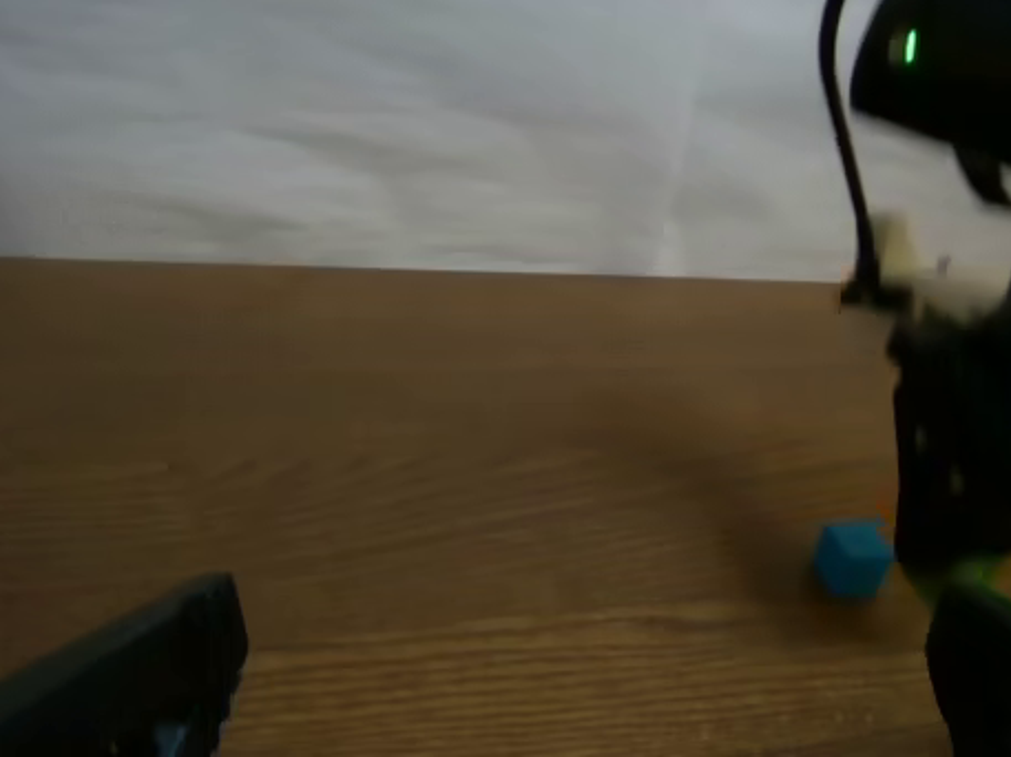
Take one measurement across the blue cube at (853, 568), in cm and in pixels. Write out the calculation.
True size ≈ 3.5 cm
Opposite edges: (853, 523), (853, 596)
Size in the image = 596 - 523 = 73 px
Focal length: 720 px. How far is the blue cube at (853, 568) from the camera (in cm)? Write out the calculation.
Depth = focal length × true size / size in the image = 720 × 3.5 / 73 = 34.5 cm
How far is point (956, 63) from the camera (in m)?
0.206
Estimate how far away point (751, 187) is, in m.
0.661
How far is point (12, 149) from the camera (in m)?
0.515
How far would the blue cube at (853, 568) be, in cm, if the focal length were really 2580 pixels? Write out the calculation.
Depth = focal length × true size / size in the image = 2580 × 3.5 / 73 = 123.7 cm
